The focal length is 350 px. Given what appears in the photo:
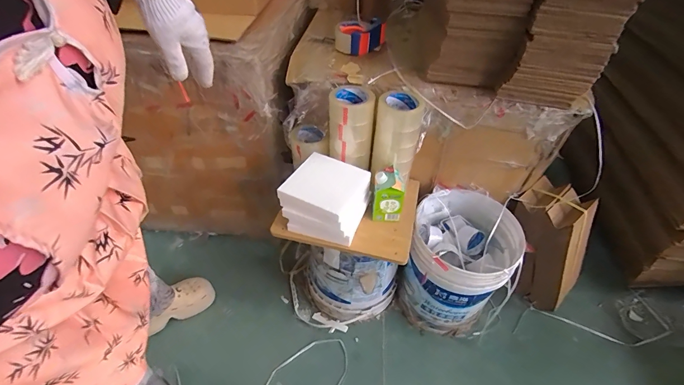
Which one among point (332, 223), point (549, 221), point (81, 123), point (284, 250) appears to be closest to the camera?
point (81, 123)

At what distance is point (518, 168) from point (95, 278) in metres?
0.99

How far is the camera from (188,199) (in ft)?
4.12

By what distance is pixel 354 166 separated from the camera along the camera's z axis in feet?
2.88

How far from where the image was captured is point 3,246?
0.21 m

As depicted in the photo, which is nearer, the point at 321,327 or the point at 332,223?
the point at 332,223

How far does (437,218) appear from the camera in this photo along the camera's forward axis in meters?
1.08

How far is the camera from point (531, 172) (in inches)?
40.00

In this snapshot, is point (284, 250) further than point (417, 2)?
Yes

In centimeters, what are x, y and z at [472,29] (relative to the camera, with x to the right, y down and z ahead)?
(27.4, -34.1, 72.7)

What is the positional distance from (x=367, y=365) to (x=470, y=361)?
31.9 cm

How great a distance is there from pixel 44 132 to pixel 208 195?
42.03 inches

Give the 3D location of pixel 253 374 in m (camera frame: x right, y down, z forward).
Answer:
(-0.261, 0.540, 1.046)

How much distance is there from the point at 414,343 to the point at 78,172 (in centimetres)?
108.1

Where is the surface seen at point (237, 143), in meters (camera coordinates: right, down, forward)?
(-0.308, -0.143, 1.046)

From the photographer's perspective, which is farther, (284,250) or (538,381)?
(284,250)

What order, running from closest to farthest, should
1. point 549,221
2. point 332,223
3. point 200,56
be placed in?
point 200,56, point 332,223, point 549,221

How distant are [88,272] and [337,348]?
2.763 ft

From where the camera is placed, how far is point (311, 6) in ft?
3.93

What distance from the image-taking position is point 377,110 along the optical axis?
2.786 ft

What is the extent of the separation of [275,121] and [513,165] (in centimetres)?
68.8

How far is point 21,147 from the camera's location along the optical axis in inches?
8.03

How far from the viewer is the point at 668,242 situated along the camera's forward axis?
1.04m
